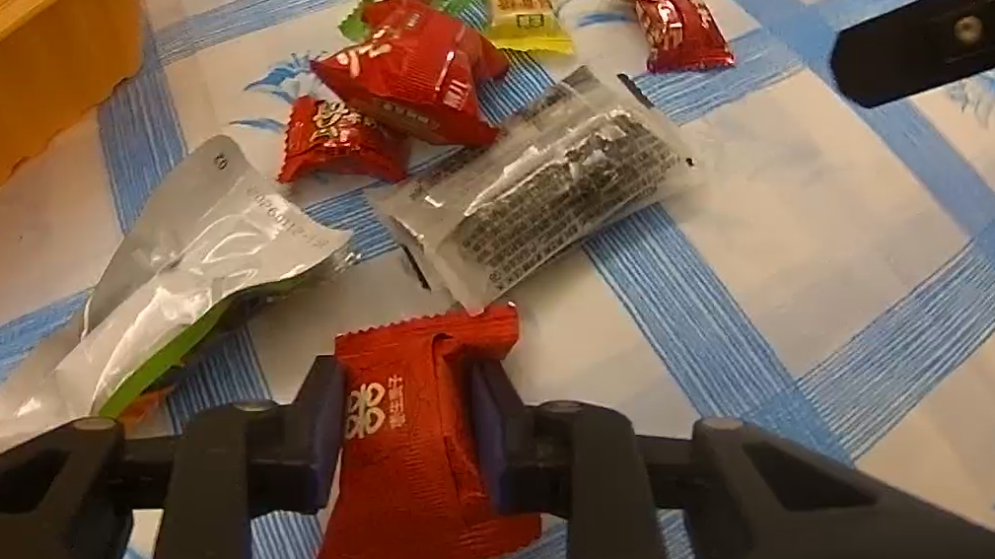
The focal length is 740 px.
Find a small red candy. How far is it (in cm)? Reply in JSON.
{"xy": [335, 141], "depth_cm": 21.3}
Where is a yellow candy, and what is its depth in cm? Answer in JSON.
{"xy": [523, 8], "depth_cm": 24.8}
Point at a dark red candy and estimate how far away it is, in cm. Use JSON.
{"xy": [668, 18], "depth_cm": 23.3}
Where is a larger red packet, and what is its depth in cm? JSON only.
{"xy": [419, 70], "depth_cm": 19.2}
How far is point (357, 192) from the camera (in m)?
0.216
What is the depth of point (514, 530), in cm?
12.5
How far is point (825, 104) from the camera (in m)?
0.222
